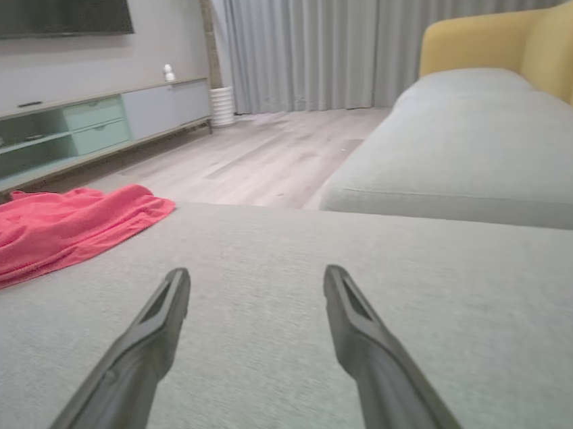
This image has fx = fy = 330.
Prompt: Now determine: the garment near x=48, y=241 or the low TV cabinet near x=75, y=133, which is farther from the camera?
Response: The low TV cabinet.

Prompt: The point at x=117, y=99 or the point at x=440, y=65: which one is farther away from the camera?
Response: The point at x=440, y=65.

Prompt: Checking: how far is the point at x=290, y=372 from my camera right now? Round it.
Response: About 20 cm.

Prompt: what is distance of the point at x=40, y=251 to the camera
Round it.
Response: About 34 cm.

